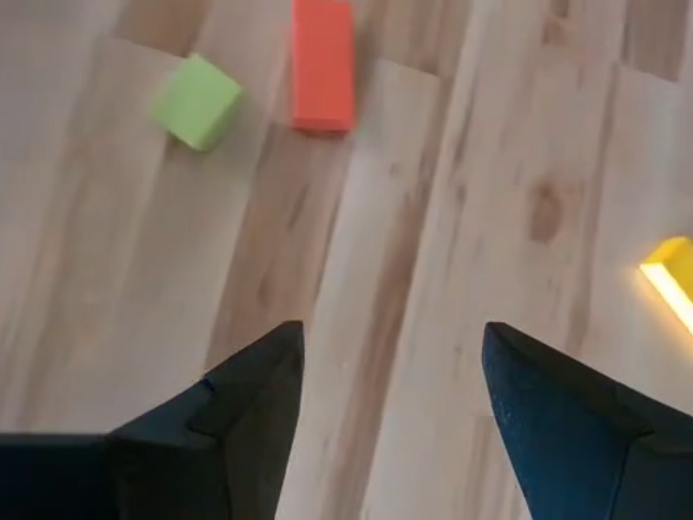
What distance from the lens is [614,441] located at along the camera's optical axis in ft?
0.203

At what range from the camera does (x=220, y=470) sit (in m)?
0.057

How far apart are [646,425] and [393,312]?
6.82 inches

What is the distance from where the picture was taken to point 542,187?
25.2 cm

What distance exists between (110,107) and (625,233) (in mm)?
277

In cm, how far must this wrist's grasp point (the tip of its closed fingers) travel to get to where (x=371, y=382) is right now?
12.6

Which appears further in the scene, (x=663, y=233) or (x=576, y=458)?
(x=663, y=233)

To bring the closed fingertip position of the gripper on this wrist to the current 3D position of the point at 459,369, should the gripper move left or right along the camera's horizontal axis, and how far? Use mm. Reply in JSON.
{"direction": "right", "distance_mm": 45}

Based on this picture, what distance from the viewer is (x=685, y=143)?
0.879ft

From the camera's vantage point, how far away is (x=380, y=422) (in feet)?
0.745

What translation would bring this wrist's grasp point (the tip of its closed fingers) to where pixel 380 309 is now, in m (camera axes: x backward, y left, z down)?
(-0.124, -0.004, 0.005)

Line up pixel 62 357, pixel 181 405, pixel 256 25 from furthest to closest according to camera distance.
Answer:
pixel 256 25 → pixel 62 357 → pixel 181 405

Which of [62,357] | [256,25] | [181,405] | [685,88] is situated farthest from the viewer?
[685,88]

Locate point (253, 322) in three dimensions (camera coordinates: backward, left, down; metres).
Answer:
(-0.224, 0.044, 0.030)

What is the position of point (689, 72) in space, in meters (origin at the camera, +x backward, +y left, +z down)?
(-0.274, -0.206, -0.112)

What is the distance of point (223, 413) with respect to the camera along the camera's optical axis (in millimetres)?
64

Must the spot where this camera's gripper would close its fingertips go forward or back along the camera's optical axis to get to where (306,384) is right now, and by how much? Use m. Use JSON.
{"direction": "forward", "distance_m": 0.115}

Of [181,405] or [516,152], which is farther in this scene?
[516,152]

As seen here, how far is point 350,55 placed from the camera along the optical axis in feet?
0.752

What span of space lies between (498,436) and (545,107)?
0.180 metres

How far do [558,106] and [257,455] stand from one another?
25.7 centimetres

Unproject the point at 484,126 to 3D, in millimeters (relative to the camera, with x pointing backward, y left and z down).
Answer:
(-251, -75, -72)

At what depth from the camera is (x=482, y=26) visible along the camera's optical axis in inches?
10.15

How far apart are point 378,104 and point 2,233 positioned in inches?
7.42

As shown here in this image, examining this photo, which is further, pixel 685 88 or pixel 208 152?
pixel 685 88

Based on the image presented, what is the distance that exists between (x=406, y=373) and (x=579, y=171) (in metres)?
0.148

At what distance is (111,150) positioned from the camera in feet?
0.734
